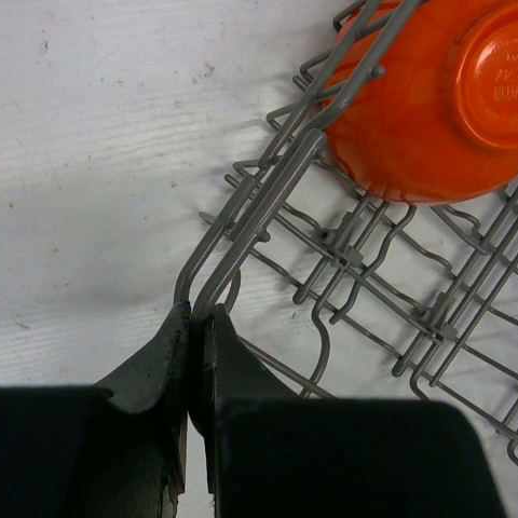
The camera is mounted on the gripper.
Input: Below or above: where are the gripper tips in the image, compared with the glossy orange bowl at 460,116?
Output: Below.
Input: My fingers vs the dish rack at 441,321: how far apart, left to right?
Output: Right by 14.3 cm.
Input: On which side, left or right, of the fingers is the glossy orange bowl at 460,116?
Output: Right.
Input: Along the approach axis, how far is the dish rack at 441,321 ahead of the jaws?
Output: About 6.1 cm.
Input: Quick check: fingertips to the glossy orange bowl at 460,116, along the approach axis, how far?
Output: About 5.9 cm.
